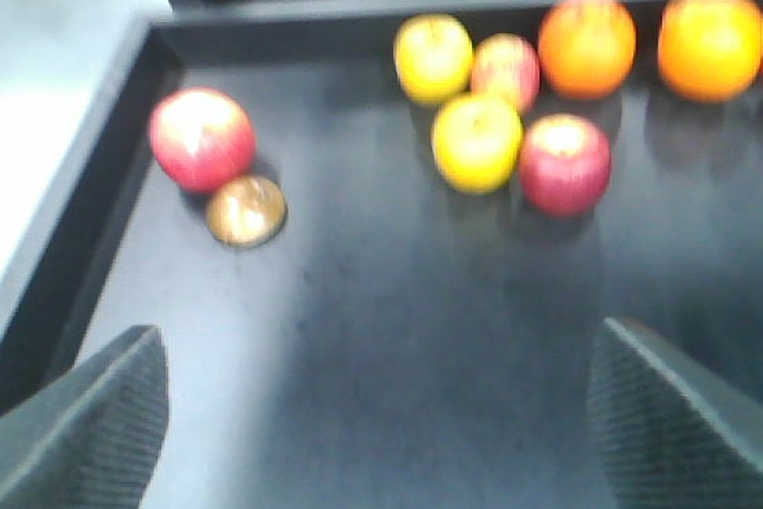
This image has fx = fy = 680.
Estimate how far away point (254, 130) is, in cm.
71.6
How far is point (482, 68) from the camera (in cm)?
66.8
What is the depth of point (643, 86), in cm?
70.7
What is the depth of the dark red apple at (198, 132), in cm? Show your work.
Actual size ≈ 9.7 cm
Edge pixels: (175, 94), (228, 179)
Apparent size = √((228 − 175)² + (179 − 94)²) = 100 px
Distance = focal length × actual size / apparent size = 680 × 9.7 / 100 = 66.0 cm
